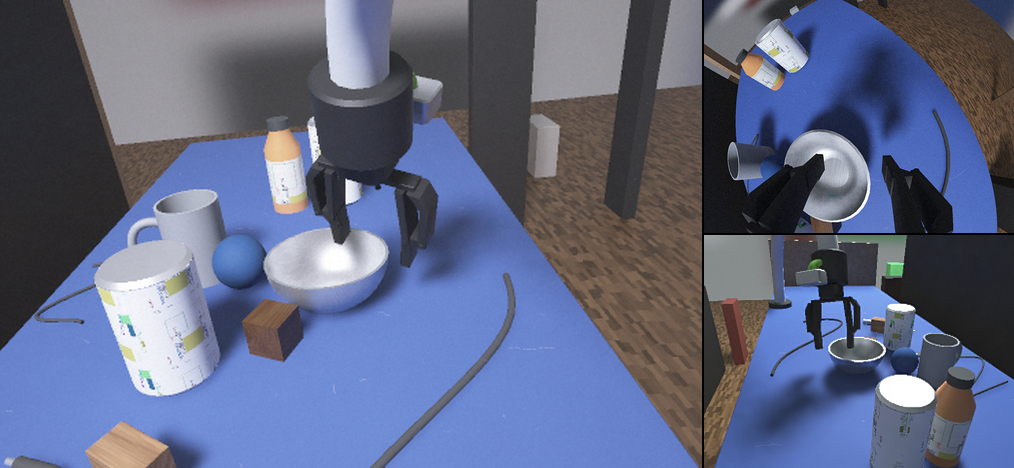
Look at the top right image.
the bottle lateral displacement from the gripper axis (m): 0.195 to the left
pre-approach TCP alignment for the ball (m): 0.129 to the left and 0.028 down
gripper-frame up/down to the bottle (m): 0.139 up
